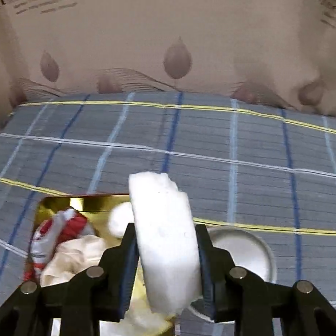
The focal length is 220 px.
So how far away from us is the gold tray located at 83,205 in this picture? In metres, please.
0.287
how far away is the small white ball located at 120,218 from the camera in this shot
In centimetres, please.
26.8
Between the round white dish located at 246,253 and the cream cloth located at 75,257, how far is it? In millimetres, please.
188
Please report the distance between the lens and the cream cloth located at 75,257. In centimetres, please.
21.4
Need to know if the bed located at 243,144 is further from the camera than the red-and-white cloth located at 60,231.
Yes.
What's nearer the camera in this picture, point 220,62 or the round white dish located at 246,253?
round white dish located at 246,253
